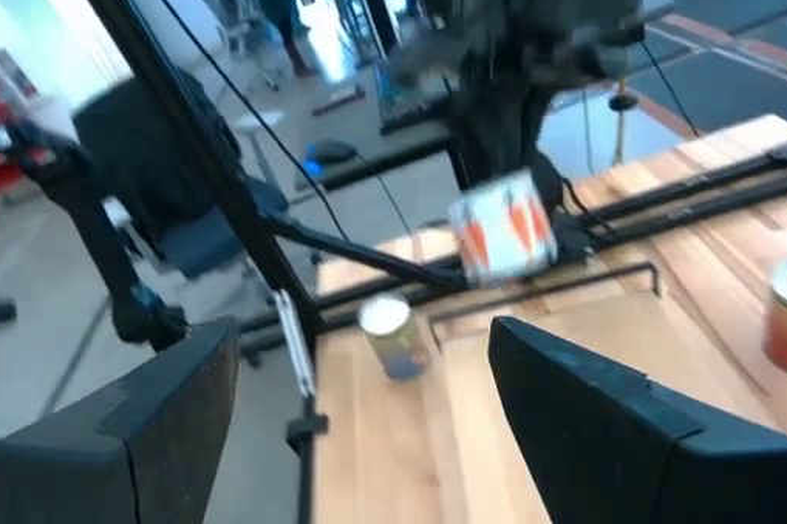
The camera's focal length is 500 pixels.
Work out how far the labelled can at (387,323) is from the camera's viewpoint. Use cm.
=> 62.9 centimetres
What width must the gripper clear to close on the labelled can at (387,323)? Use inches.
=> 2.3 inches
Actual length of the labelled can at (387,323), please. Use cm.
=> 11.6 centimetres
